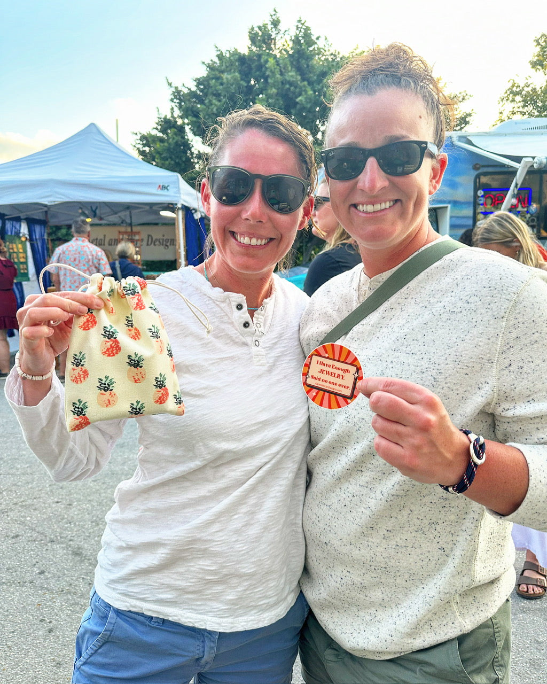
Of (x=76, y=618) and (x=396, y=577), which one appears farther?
(x=76, y=618)

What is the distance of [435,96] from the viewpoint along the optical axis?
144 centimetres

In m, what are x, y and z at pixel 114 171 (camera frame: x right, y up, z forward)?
(-2.67, 2.85, 8.51)

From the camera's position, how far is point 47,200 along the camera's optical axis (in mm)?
7945

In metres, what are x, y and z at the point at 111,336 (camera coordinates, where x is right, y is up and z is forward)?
(-0.40, 0.01, 1.27)

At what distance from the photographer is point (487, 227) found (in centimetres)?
374

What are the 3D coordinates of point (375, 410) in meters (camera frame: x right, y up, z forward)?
(0.20, -0.13, 0.99)

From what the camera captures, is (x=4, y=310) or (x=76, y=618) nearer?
(x=76, y=618)

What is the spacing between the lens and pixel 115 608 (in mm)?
1402

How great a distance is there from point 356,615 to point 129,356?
0.91 meters

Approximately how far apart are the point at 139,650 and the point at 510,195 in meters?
6.38

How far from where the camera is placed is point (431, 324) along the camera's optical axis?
124 cm

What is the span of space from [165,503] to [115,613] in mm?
327

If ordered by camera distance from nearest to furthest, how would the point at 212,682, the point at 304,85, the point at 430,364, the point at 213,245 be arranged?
the point at 430,364
the point at 212,682
the point at 213,245
the point at 304,85

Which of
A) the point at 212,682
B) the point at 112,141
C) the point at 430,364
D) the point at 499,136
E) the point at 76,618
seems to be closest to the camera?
the point at 430,364

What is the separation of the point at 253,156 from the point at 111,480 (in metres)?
3.39

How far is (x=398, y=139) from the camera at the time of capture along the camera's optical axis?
1352 mm

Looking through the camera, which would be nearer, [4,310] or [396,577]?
[396,577]

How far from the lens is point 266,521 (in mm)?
1386

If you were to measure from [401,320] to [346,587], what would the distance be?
727mm

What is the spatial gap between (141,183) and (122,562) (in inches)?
294

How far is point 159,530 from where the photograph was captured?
1393mm

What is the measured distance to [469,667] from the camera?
1.27 meters
